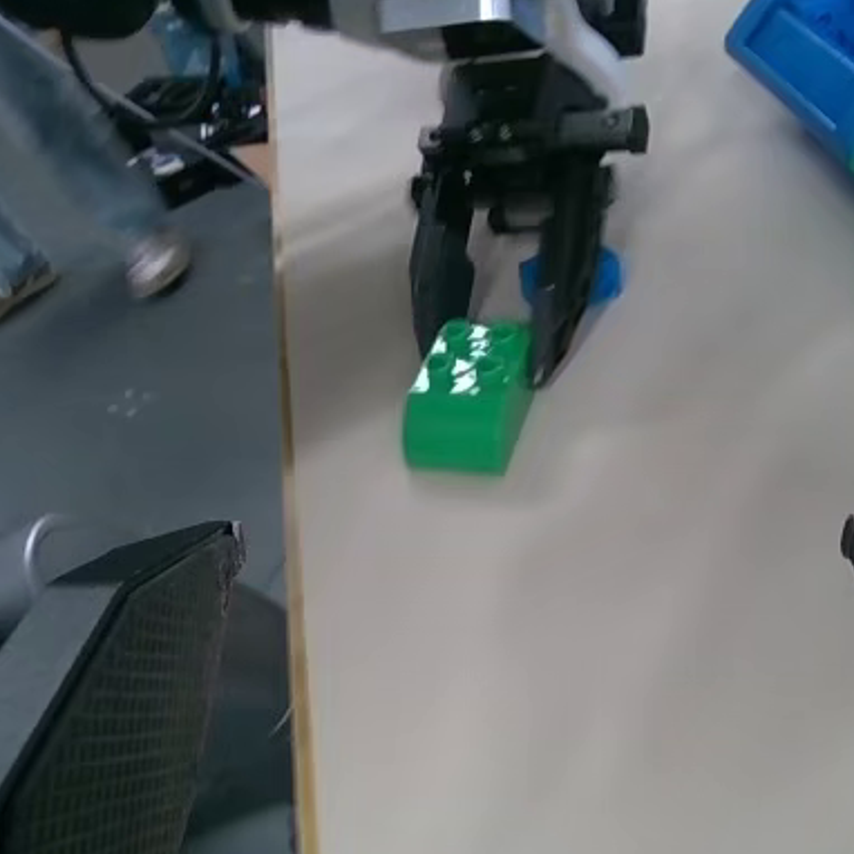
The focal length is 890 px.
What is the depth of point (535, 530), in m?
0.249
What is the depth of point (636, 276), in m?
0.323
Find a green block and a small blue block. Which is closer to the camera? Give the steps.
Green block: pixel (470, 396), depth ≈ 26.1 cm
Small blue block: pixel (611, 269), depth ≈ 30.6 cm
Depths: 26.1 < 30.6
Closer: green block
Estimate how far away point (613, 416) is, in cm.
27.5
